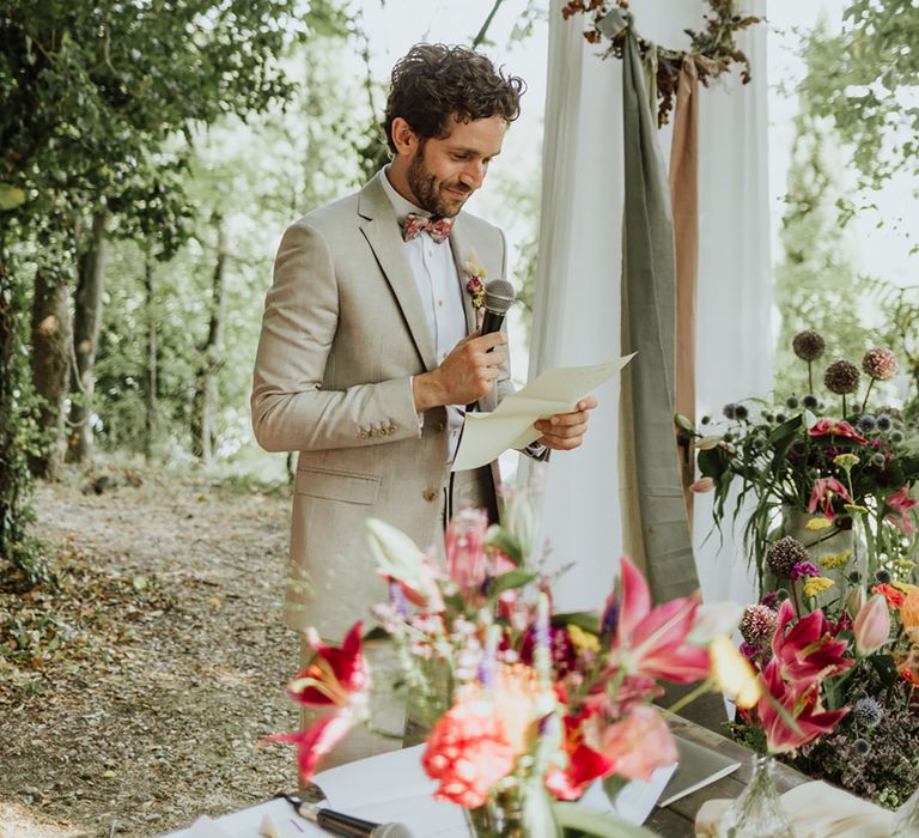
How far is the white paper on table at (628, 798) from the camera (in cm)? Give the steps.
Edges: (578, 803), (666, 785)
Real size ≈ 10.0 cm
Size in the image = √((666 - 578)² + (803 - 785)²) = 90 px
Focal length ≈ 1030 px
Depth = focal length · real size / size in the image = 1030 · 10.0 / 90 = 114.4 cm
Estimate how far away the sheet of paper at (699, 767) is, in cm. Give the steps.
Edges: (680, 735), (661, 807)
Real size ≈ 8.8 cm
Size in the image = √((680 - 661)² + (807 - 735)²) = 74 px
Depth = focal length · real size / size in the image = 1030 · 8.8 / 74 = 122.5 cm
